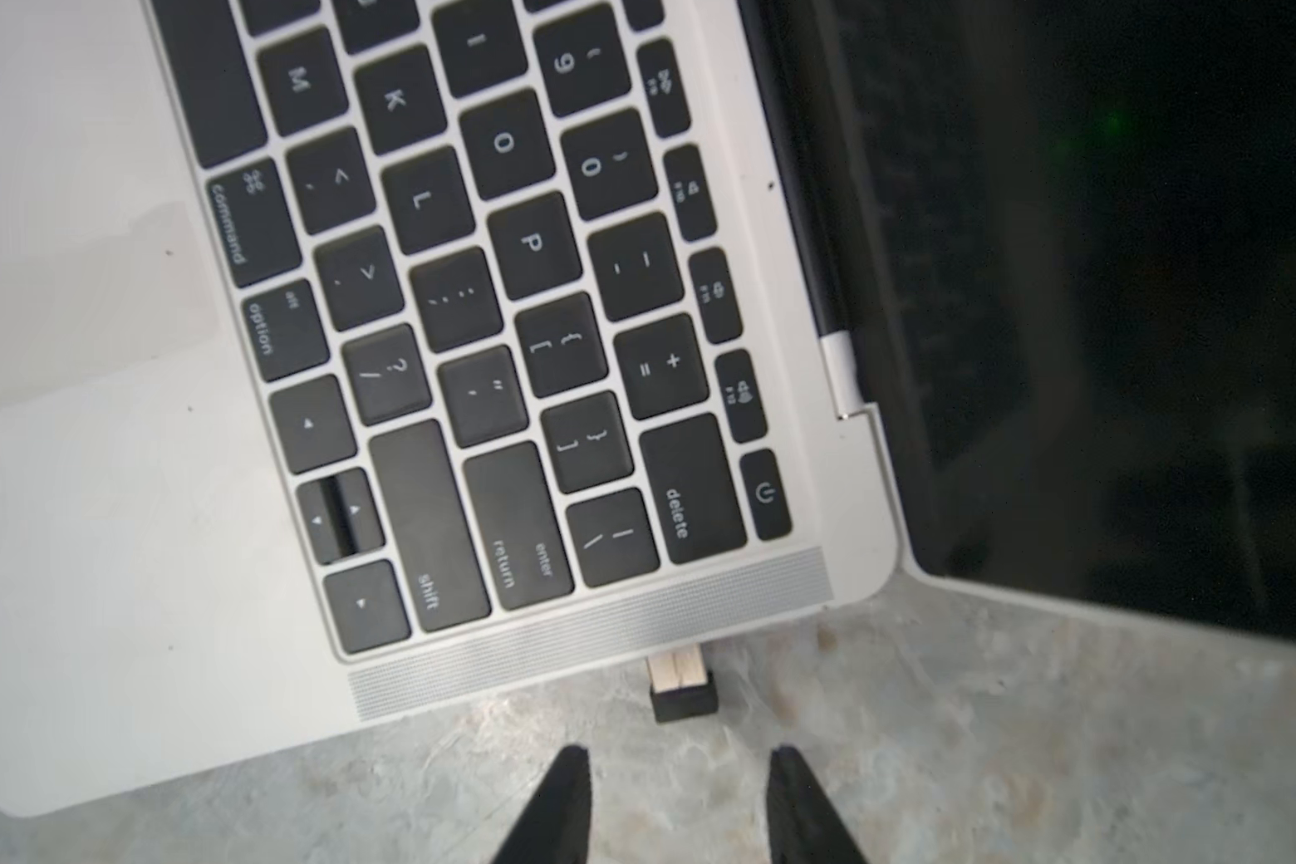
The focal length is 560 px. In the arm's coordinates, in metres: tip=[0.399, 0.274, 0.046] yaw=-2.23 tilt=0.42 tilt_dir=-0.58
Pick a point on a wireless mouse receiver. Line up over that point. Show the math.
Wireless mouse receiver: pixel (684, 690)
Spot straight below the gripper: (693, 698)
Offset right in the image ≈ -0.003 m
Offset up in the image ≈ 0.002 m
Image right, in the arm's axes = (cos(yaw), sin(yaw)) = (cos(-2.23), sin(-2.23)) = (-0.612, -0.790)
Image up, in the arm's axes = (-sin(yaw), cos(yaw)) = (0.790, -0.612)
Move = offset right * image right + offset up * image up = -0.003 * (-0.612, -0.790) + 0.002 * (0.790, -0.612) = (0.003, 0.001) m
Goal = tip + move = (0.399, 0.274) + (0.003, 0.001) = (0.402, 0.275) m
Length of the move = sqrt(0.003^2 + 0.001^2) = 0.003 m
Lined up before moving (within 0.02 m)? 0.003 < 0.02, so yes
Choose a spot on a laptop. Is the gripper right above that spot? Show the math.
Laptop: pixel (94, 478)
Spot straight below the gripper: (693, 698)
Offset right in the image ≈ -0.132 m
Offset up in the image ≈ 0.045 m
Image right, in the arm's axes = (cos(yaw), sin(yaw)) = (cos(-2.23), sin(-2.23)) = (-0.612, -0.790)
Image up, in the arm's axes = (-sin(yaw), cos(yaw)) = (0.790, -0.612)
Move = offset right * image right + offset up * image up = -0.132 * (-0.612, -0.790) + 0.045 * (0.790, -0.612) = (0.116, 0.077) m
Goal = tip + move = (0.399, 0.274) + (0.116, 0.077) = (0.515, 0.351) m
Length of the move = sqrt(0.116^2 + 0.077^2) = 0.139 m
Lined up (within 0.02 m)? 0.139 >= 0.02, so no
